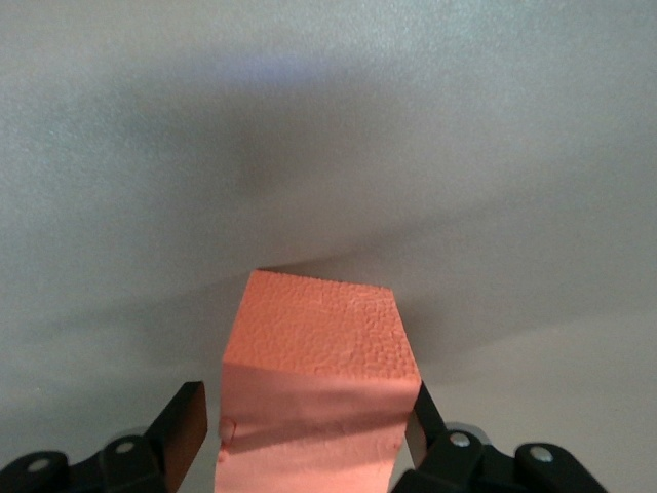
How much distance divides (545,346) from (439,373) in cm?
5.0

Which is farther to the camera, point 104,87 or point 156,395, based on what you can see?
point 156,395

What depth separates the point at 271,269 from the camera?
0.550 feet

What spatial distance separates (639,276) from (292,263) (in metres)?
0.149

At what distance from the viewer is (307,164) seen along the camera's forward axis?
150 millimetres

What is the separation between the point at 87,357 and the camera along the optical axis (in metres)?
0.187

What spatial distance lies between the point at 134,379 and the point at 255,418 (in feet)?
0.337

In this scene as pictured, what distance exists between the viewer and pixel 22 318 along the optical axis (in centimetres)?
17.8

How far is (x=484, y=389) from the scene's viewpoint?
19.5cm

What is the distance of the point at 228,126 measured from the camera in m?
0.144

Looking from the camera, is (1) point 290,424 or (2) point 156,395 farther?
(2) point 156,395

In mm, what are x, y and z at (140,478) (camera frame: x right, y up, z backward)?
(-44, -53, -90)

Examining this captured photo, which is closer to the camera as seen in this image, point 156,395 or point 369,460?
point 369,460

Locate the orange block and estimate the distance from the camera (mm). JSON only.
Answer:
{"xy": [312, 359], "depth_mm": 123}

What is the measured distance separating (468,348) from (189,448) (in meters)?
0.125

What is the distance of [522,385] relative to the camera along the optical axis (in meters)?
0.194

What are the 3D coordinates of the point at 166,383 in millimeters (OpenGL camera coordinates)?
(-80, -66, -193)

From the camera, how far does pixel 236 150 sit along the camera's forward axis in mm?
148
